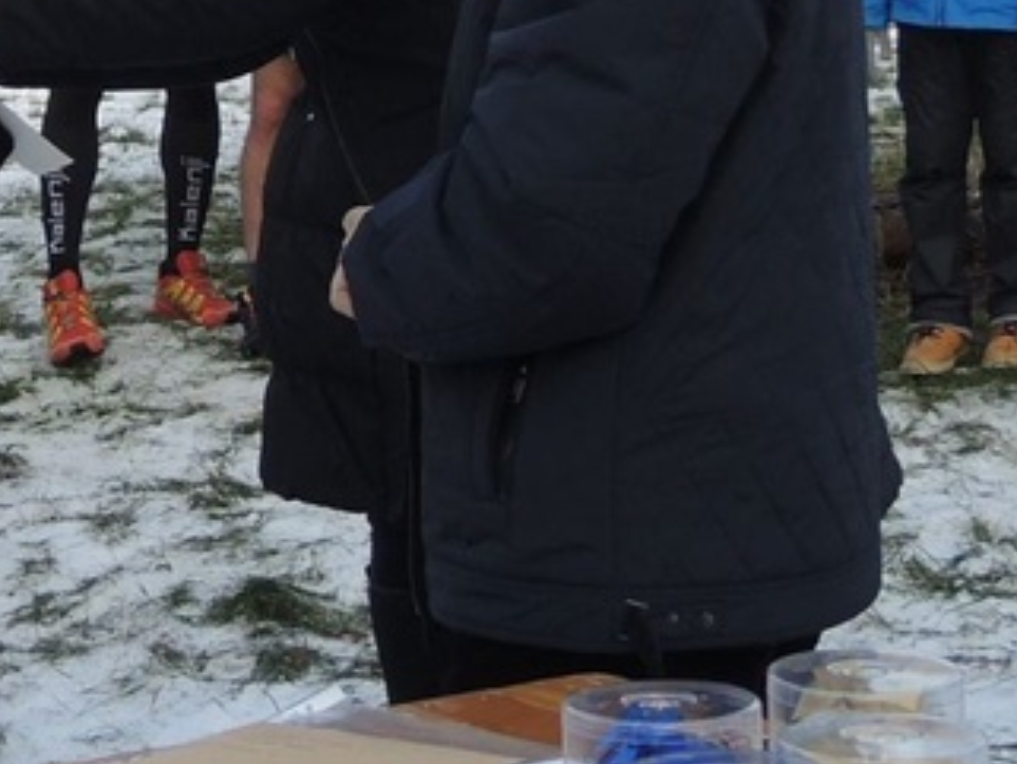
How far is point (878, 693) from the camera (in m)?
2.092
